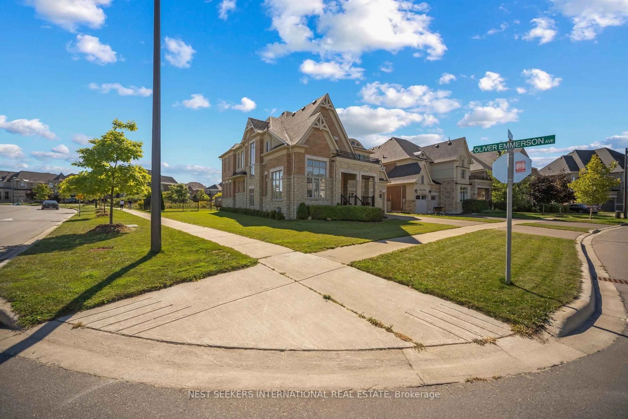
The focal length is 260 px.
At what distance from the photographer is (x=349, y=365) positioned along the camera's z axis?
2.90 metres

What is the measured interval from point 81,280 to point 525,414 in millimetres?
7310

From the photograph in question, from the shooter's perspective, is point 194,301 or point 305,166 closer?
point 194,301

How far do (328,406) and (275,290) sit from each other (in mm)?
2792

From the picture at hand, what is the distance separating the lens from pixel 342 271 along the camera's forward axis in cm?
619

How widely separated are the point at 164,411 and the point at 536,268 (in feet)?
27.4

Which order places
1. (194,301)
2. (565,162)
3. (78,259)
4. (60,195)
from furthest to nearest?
1. (565,162)
2. (60,195)
3. (78,259)
4. (194,301)

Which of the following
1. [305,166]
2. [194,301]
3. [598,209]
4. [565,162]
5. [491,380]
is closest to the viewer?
[491,380]

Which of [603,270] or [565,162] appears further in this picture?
[565,162]

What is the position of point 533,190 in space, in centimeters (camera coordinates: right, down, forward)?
(2813, -250, 3272)

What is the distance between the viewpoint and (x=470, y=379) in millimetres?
2699

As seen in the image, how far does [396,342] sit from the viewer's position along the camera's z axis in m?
3.34

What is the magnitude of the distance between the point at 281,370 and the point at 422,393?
1460 millimetres

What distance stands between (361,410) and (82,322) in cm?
404

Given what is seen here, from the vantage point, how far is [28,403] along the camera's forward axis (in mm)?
2275

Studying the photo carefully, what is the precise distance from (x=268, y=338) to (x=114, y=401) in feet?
5.28

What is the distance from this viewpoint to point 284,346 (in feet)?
10.6

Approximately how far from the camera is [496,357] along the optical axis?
3.10 meters

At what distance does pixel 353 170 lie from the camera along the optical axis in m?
23.0

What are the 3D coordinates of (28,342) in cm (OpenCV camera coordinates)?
(-362, 169, 324)

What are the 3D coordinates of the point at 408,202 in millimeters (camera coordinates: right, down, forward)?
(12162, -943, 32688)

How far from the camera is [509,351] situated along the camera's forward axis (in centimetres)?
321

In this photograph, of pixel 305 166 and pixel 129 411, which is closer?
pixel 129 411
